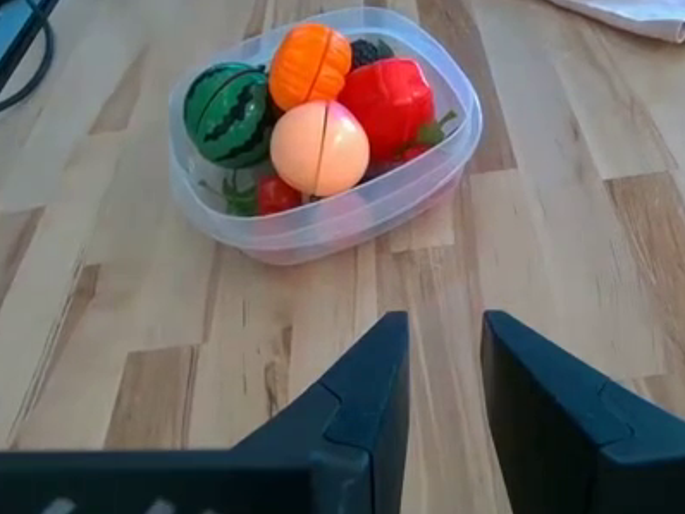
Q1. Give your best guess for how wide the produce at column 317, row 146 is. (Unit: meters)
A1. around 0.047 meters

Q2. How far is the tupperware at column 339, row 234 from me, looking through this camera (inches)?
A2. around 10.4 inches

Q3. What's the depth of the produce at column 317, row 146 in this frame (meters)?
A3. around 0.263 meters

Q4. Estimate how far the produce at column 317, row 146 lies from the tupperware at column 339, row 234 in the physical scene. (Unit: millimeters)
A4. around 43 millimeters

